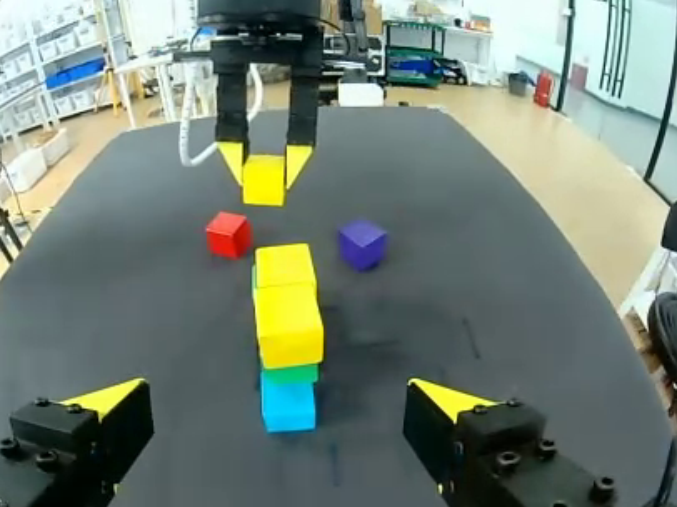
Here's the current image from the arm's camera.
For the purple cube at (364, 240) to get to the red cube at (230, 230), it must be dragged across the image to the left.
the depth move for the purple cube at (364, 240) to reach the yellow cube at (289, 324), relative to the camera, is closer
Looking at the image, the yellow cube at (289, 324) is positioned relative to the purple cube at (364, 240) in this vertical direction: down.
